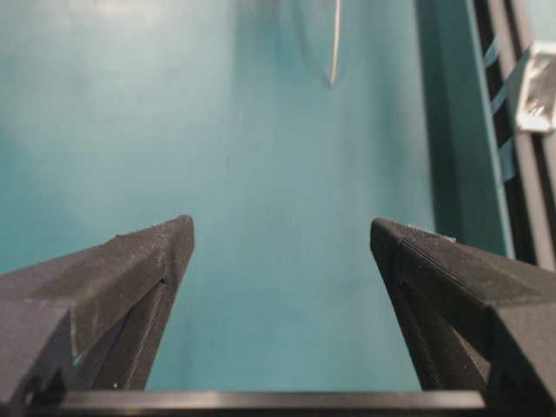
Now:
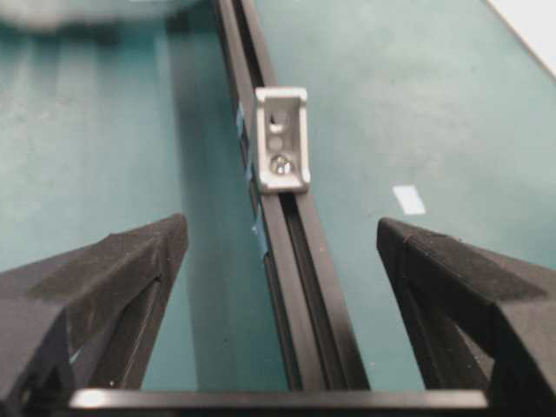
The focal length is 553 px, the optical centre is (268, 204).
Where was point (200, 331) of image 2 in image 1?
[440, 228]
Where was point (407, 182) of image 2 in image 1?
out of view
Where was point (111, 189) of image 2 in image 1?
[366, 96]
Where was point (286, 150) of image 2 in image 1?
[538, 94]
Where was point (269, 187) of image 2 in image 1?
[523, 127]
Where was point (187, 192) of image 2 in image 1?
[428, 106]
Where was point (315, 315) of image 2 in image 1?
[552, 240]
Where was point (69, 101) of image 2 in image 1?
out of view
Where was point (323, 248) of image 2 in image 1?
out of view
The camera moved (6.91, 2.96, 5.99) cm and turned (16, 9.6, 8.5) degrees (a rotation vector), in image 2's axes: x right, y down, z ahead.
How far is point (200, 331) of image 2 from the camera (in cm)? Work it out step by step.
Match in image 1: (440, 228)
Lens distortion: small
Without the rotation = (440, 228) rotated by (-16, -9.6, -8.5) degrees = (361, 365)
Shift in x = 361 − 200 = 161 px
Pixels from centre = 361 − 268 = 93 px
Depth = (focal length × move right − pixels from centre × move ahead) / shift = (553 × 6.91 − 93 × 5.99) / 161 = (3821.23 − 557.07) / 161 = 3264.16 / 161 = 20.3 cm
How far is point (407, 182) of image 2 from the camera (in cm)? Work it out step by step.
Match in image 1: out of view, so can't triangulate
Depth ≈ 27.1 cm
